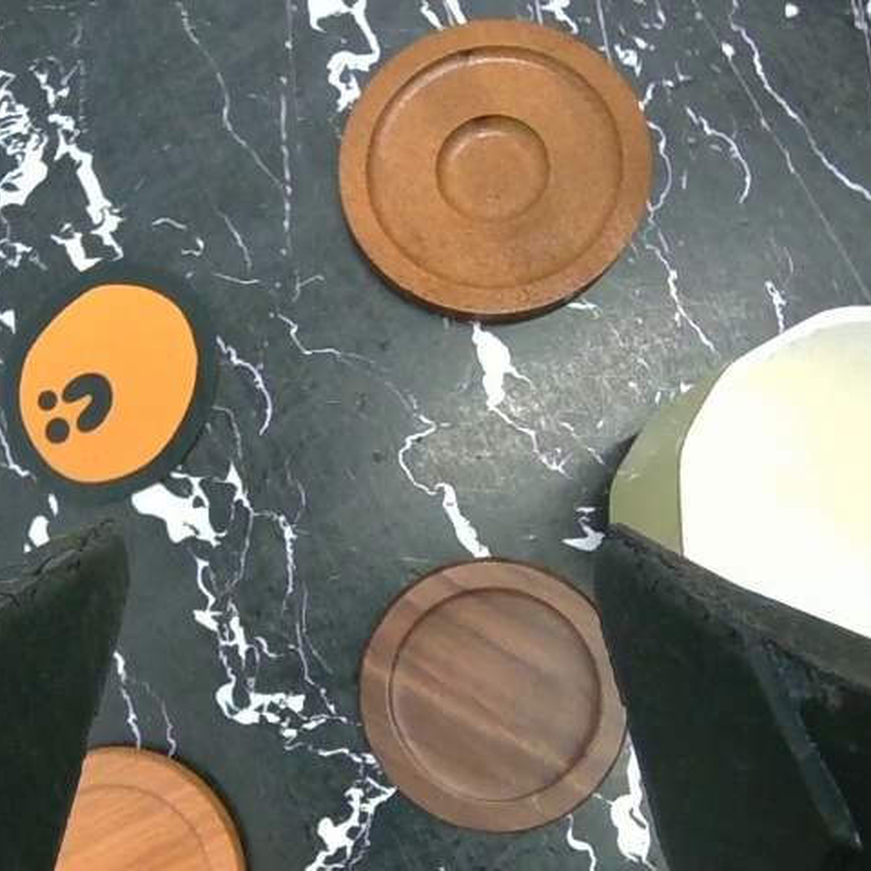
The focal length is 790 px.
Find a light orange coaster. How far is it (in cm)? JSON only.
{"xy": [151, 824], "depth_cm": 26.6}
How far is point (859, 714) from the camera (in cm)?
6.9
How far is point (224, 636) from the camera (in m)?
0.28
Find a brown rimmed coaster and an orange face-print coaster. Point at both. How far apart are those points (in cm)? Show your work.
Brown rimmed coaster: at (494, 173), depth ≈ 28.2 cm
Orange face-print coaster: at (109, 367), depth ≈ 29.1 cm
Offset across the image ≈ 15.7 cm
Depth offset = 29.1 - 28.2 = 0.9 cm
Distance = sqrt(offset across the image^2 + depth offset^2) = sqrt(15.7^2 + 0.9^2) = 15.7 cm
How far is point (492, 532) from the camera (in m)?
0.27
